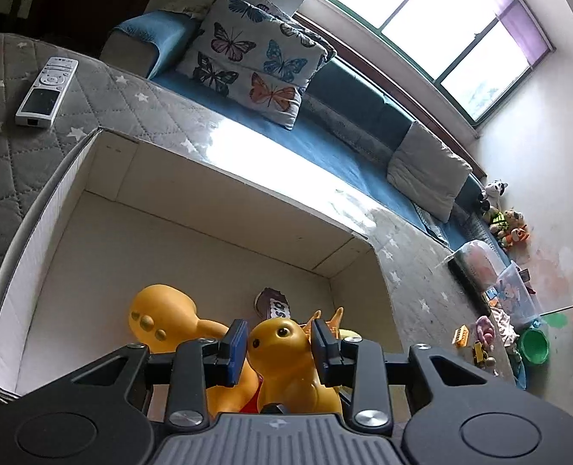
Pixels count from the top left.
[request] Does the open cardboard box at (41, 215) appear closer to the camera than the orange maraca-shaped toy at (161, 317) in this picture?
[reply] yep
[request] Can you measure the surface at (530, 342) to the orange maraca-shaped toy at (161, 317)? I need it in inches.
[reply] Just about 85.6 inches.
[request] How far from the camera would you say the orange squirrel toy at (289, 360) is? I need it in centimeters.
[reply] Estimated at 14.3 centimeters.
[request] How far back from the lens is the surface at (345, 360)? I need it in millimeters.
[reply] Close to 101 millimeters.
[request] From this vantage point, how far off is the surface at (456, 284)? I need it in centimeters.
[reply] Looks like 61.0 centimeters.
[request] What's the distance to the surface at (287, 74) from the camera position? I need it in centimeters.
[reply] Depth: 138.9 centimeters.
